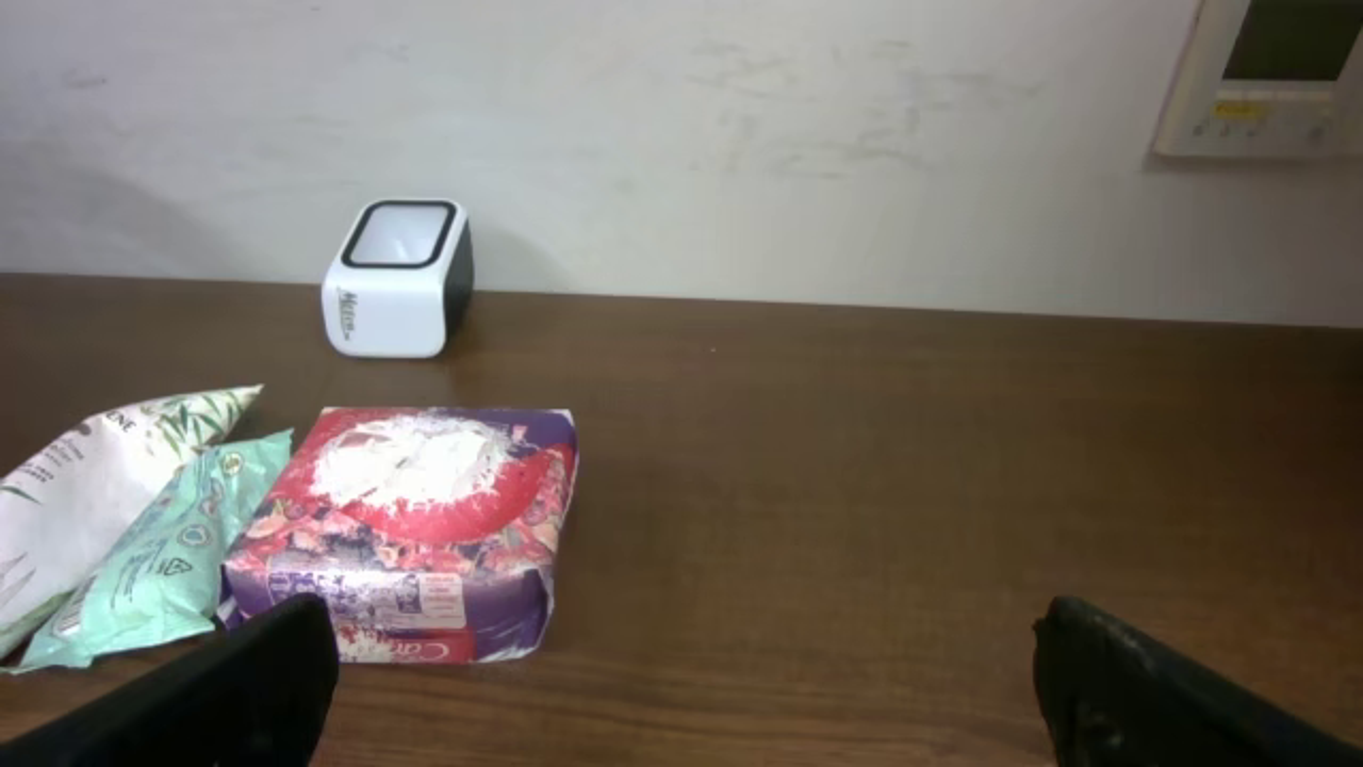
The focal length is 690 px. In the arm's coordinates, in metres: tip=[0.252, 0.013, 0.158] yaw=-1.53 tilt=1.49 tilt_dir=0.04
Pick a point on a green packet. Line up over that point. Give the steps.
Green packet: at (143, 604)
Going straight down, the gripper lands: below the picture
Gap right in the picture ≈ -0.212 m
Gap up in the picture ≈ 0.127 m
Picture right, in the arm's axes = (cos(yaw), sin(yaw)) = (cos(-1.53), sin(-1.53)) = (0.041, -0.999)
Picture up, in the arm's axes = (-sin(yaw), cos(yaw)) = (0.999, 0.041)
Move = gap right × picture right + gap up × picture up = -0.212 × (0.041, -0.999) + 0.127 × (0.999, 0.041) = (0.118, 0.217) m
Goal = tip + move = (0.252, 0.013) + (0.118, 0.217) = (0.370, 0.230) m
Length of the move = √(0.118² + 0.217²) = 0.247 m
Lined up already (within 0.02 m)? 0.247 ≥ 0.02, so no
